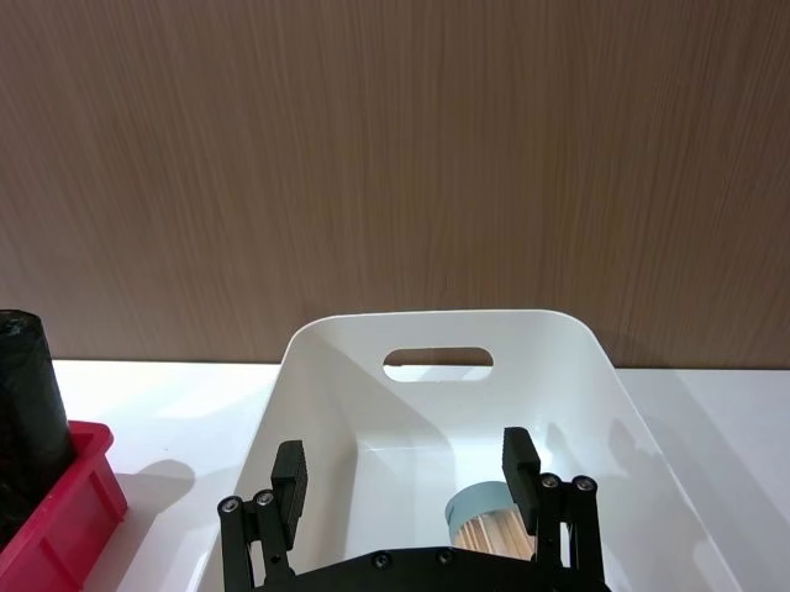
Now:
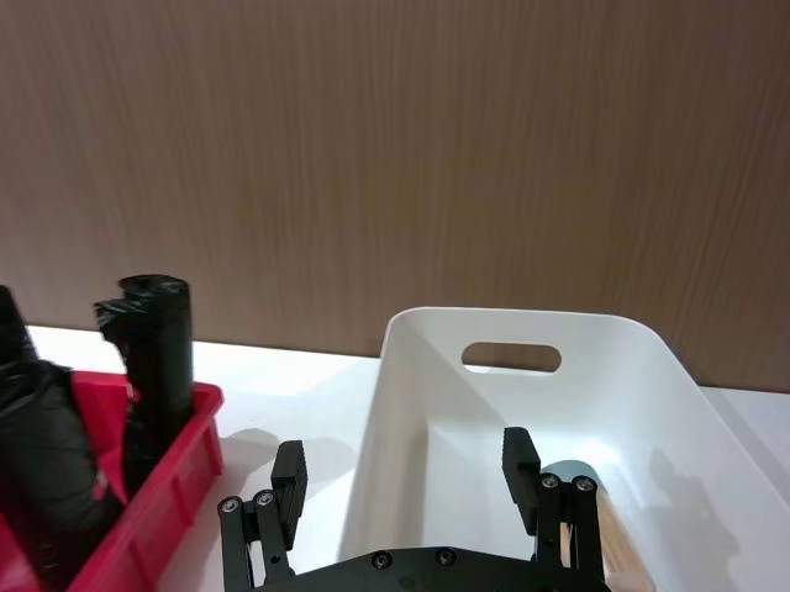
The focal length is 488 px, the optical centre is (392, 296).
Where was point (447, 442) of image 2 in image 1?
[378, 458]
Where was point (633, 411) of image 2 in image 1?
[572, 413]
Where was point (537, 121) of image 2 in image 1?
[446, 94]
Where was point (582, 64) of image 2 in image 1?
[487, 24]
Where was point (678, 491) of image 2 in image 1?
[615, 508]
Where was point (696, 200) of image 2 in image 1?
[631, 171]
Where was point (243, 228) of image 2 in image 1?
[143, 237]
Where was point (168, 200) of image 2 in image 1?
[54, 212]
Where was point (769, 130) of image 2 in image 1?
[703, 87]
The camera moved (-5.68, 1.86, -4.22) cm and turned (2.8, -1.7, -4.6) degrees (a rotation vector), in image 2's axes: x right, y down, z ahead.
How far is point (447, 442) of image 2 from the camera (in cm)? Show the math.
Same point in image 1: (378, 458)
Lens distortion: small
Corrected for the turn = (378, 458) rotated by (-2.8, 1.7, 4.6) degrees = (378, 484)
Parallax in x = 378 − 447 = -69 px
Pixels from centre = 378 − 392 = -14 px
Depth = (focal length × move right − pixels from centre × move ahead) ÷ parallax = (488 × (-5.68) − (-14) × (-4.22)) ÷ (-69) = (-2771.84 − 59.08) ÷ (-69) = -2830.92 ÷ (-69) = 41.0 cm
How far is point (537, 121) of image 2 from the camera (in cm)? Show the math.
Same point in image 1: (446, 94)
Lens distortion: small
Corrected for the turn = (446, 94) rotated by (-2.8, 1.7, 4.6) degrees = (474, 126)
Parallax in x = 474 − 537 = -63 px
Pixels from centre = 474 − 392 = 82 px
Depth = (focal length × move right − pixels from centre × move ahead) ÷ parallax = (488 × (-5.68) − 82 × (-4.22)) ÷ (-63) = (-2771.84 − (-346.04)) ÷ (-63) = -2425.8 ÷ (-63) = 38.5 cm
